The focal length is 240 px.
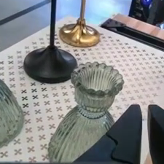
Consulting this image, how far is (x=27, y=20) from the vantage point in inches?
99.54

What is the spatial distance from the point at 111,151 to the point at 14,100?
197mm

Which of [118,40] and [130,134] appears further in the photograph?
[118,40]

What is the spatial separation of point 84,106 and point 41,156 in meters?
0.09

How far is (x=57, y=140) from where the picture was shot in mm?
193

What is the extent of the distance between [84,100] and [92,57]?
0.680 ft

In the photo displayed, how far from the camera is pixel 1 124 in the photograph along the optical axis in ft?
0.74

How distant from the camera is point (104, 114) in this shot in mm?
178

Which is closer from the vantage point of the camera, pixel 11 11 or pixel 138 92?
pixel 138 92

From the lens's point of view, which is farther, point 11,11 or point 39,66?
point 11,11

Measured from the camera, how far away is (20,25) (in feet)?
7.94

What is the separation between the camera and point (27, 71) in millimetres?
317

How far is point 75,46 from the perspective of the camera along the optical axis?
0.38 metres

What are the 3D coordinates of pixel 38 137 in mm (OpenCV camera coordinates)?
(-42, 56, 250)

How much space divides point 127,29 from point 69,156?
627 millimetres

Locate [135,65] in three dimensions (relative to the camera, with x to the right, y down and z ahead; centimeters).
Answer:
(8.3, -2.6, 36.0)

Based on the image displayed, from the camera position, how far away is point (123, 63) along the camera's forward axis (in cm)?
36.0
